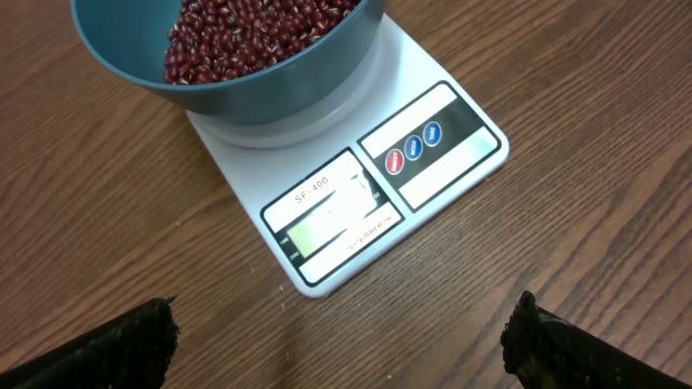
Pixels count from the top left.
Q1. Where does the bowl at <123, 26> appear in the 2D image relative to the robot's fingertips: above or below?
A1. above

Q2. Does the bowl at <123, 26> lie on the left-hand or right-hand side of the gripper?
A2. left

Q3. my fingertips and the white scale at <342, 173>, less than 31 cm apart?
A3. yes

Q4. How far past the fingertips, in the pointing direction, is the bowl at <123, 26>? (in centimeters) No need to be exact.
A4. 15 cm

